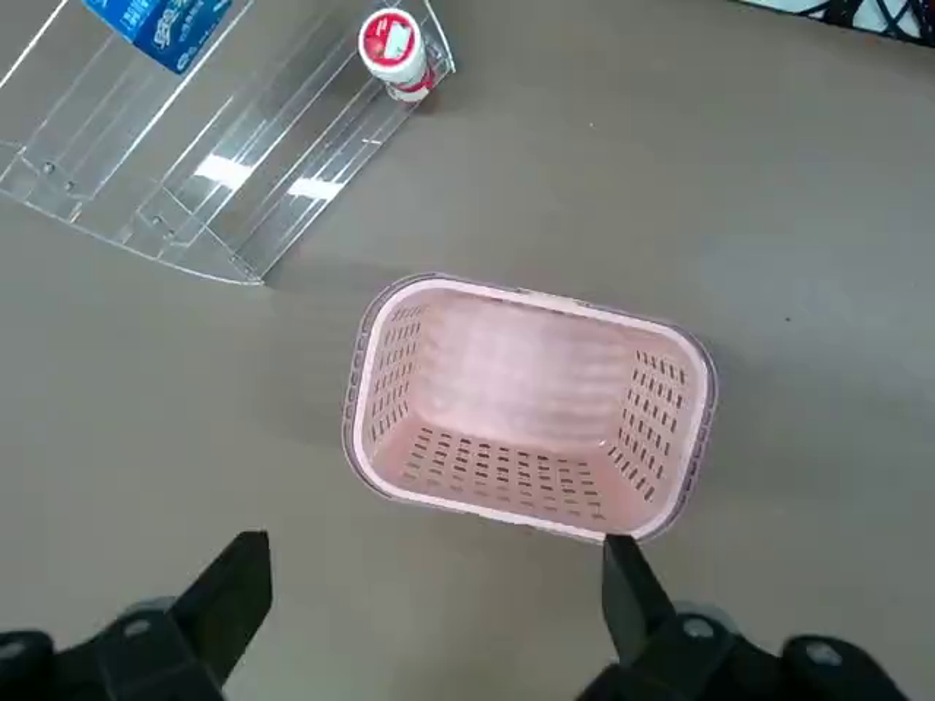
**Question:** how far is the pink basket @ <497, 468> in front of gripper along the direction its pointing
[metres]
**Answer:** Approximately 0.420 m.

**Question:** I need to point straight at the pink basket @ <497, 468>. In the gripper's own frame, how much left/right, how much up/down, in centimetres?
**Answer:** 2.9 cm to the right, 11.6 cm down.

